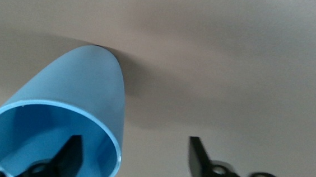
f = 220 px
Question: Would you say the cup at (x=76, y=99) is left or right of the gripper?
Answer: left

